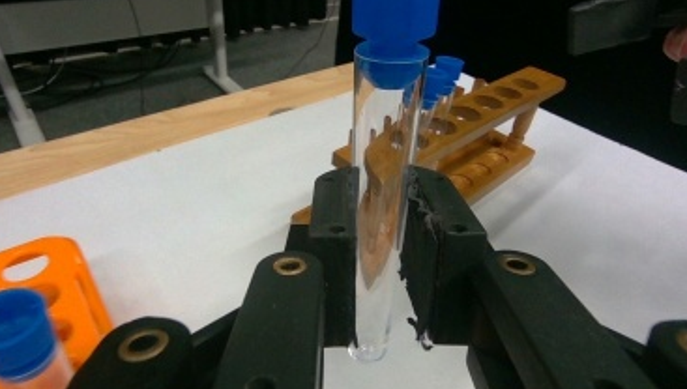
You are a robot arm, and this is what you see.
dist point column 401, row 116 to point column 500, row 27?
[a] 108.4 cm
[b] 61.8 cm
[a] 108.4 cm
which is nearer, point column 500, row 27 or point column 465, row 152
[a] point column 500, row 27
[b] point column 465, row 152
[b] point column 465, row 152
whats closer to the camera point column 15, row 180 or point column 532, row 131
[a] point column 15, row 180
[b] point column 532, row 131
[a] point column 15, row 180
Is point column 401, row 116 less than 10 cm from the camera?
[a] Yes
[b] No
[a] Yes
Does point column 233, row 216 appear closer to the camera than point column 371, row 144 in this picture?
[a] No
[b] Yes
[a] No
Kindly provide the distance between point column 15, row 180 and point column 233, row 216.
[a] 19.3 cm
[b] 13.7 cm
[a] 19.3 cm
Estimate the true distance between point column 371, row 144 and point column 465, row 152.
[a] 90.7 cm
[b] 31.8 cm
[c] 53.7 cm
[b] 31.8 cm
